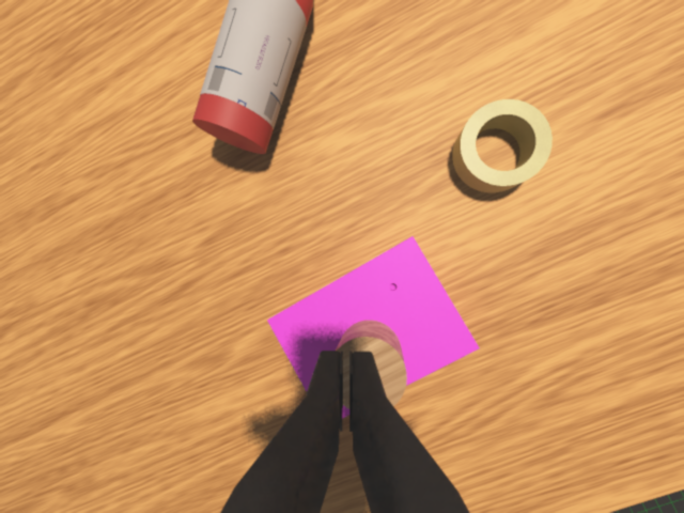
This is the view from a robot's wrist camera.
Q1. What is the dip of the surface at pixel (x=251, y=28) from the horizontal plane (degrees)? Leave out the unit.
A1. 16

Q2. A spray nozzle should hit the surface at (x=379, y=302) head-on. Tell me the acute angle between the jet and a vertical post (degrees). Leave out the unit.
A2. 0

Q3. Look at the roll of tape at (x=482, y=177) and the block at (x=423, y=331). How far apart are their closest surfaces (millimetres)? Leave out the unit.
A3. 49

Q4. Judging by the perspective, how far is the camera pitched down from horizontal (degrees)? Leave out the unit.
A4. 82

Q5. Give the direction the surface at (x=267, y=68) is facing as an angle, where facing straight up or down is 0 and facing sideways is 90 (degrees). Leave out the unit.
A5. 52

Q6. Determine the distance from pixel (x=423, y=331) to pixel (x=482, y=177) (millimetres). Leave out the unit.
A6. 94

